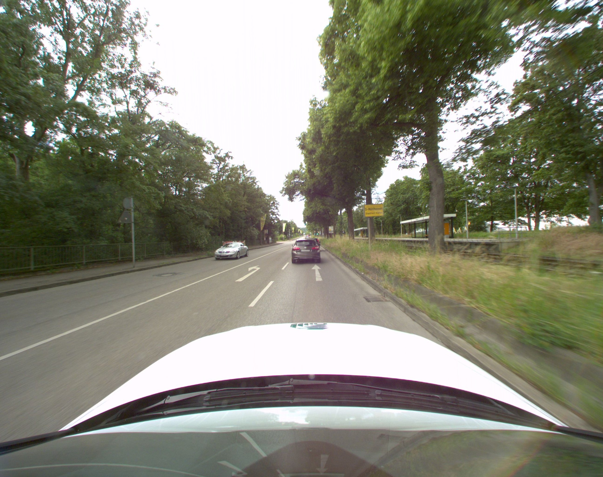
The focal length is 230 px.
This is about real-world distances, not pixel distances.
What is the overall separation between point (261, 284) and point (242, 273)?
2.97 m

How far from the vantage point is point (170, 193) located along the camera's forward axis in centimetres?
1817

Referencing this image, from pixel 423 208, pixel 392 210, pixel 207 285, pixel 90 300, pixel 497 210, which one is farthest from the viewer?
pixel 392 210

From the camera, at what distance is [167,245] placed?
735 inches

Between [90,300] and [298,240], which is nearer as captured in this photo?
[90,300]

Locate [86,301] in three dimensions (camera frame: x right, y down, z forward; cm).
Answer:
(-580, 167, 597)

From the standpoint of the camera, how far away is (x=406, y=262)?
19.4ft

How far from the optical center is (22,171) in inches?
644

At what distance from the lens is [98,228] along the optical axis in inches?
616

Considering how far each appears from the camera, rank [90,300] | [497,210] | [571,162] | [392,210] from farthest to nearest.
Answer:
[392,210] > [497,210] > [571,162] > [90,300]

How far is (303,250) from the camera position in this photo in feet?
42.8

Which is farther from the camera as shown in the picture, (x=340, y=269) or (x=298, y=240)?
(x=298, y=240)

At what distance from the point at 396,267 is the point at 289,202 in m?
18.5

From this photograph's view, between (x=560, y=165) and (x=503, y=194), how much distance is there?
32.5 ft

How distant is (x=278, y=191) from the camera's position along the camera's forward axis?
23.7 meters

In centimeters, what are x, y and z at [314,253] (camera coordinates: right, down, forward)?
(49, 94, 1304)

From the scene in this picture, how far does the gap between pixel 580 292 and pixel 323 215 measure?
38196 mm

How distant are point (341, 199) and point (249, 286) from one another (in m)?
16.6

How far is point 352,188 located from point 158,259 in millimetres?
18350

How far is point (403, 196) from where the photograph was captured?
1580 inches

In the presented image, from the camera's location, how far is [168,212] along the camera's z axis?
1957 centimetres

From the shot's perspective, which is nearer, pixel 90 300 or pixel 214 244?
pixel 90 300

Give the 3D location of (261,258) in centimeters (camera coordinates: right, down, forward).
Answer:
(-335, 162, 1711)
